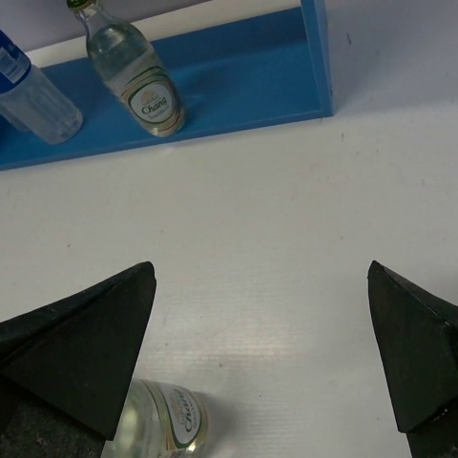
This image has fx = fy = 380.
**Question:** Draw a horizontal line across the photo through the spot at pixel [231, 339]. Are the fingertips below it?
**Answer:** No

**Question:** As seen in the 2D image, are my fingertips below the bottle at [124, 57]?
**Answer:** Yes

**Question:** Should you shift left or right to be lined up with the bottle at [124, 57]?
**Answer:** Left

